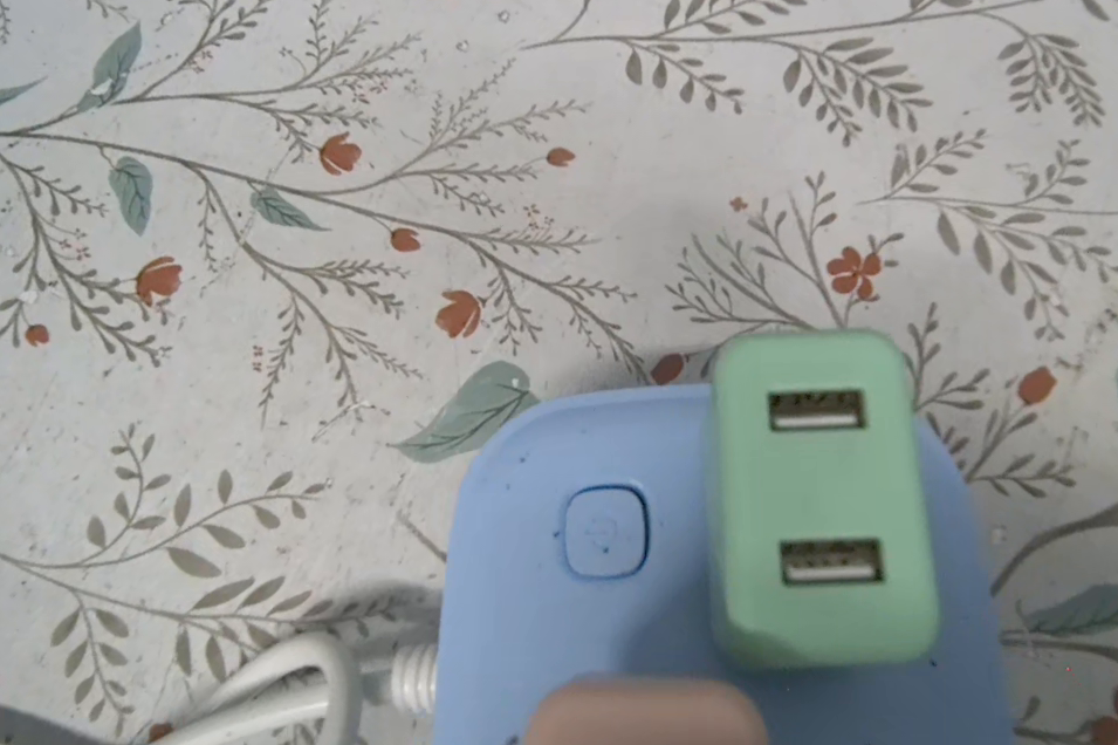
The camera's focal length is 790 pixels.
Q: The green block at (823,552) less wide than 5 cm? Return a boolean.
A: True
